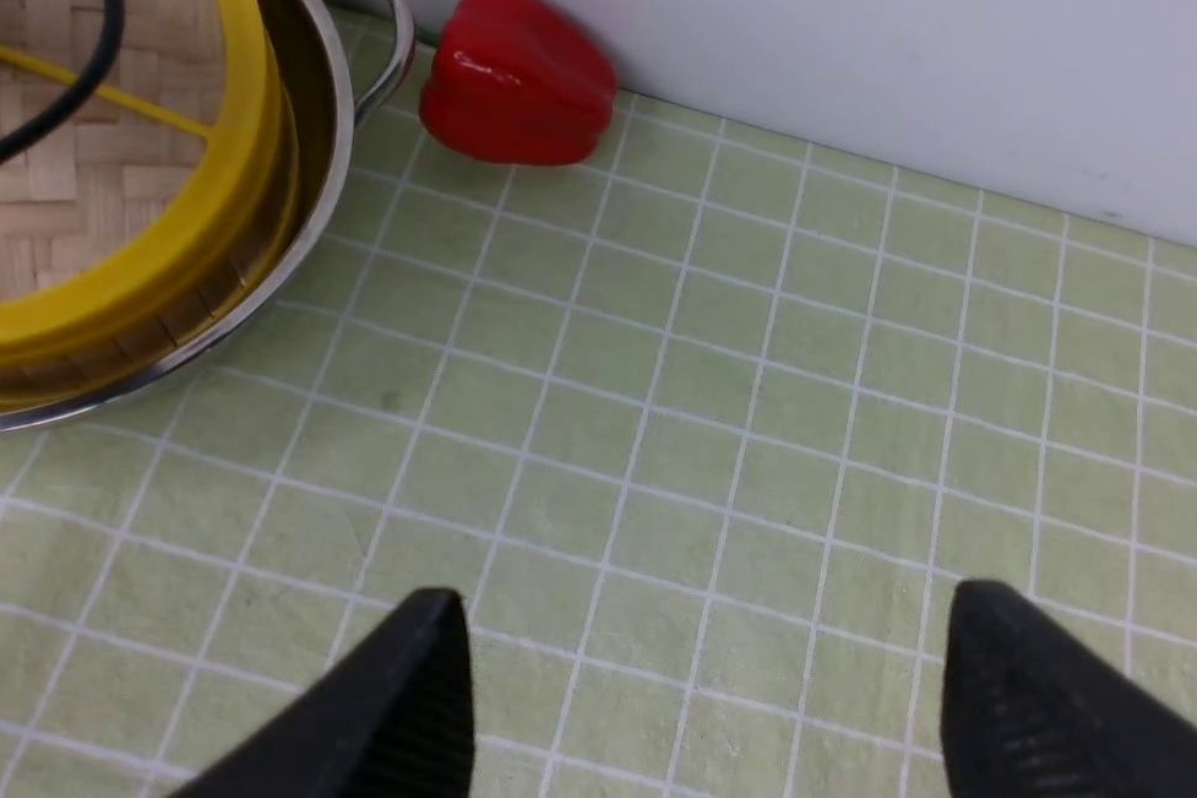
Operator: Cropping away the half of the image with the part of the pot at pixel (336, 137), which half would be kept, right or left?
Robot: Right.
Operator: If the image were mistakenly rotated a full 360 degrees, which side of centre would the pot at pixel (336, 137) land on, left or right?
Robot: Left.
